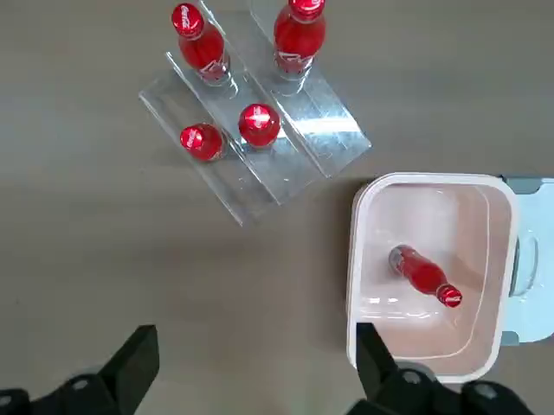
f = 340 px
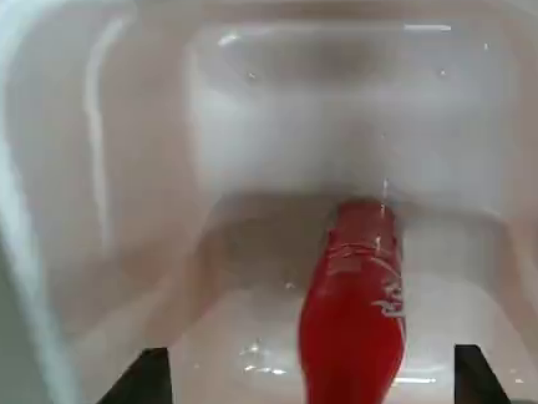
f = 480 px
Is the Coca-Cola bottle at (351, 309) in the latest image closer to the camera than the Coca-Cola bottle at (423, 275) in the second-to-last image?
Yes

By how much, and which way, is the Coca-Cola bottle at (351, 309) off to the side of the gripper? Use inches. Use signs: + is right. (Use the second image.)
0.5

